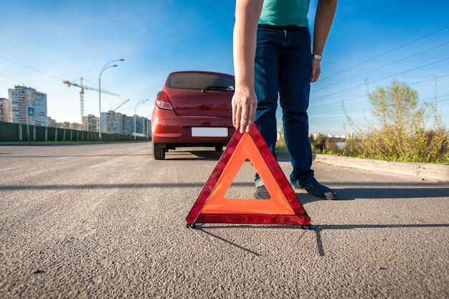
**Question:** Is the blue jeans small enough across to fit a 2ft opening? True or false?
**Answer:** True

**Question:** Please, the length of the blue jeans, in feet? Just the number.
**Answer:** 3.5

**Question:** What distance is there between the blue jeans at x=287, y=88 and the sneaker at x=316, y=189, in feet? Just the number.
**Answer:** 2.3

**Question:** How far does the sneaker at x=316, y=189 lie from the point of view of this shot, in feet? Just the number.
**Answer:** 6.3

